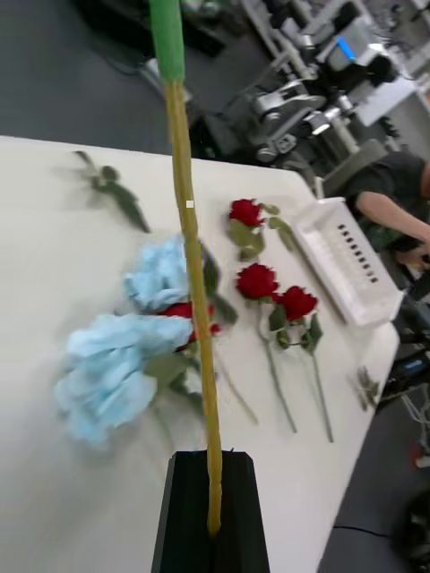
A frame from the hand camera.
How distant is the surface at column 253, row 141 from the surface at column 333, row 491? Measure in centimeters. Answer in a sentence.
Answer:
The 3D distance between the surface at column 333, row 491 and the surface at column 253, row 141 comes to 227.3 cm.
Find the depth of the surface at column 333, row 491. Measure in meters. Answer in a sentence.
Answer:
The camera sees the surface at column 333, row 491 at a depth of 0.592 m.
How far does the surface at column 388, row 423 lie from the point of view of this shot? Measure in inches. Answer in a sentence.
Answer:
The surface at column 388, row 423 appears at a camera distance of 100.6 in.
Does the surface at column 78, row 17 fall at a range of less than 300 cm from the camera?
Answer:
yes
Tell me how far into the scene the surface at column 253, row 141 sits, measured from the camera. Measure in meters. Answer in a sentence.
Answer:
The surface at column 253, row 141 is at a depth of 2.414 m.
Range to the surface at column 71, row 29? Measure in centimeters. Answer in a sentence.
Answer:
From the viewpoint of this photo, the surface at column 71, row 29 is 211.5 cm away.
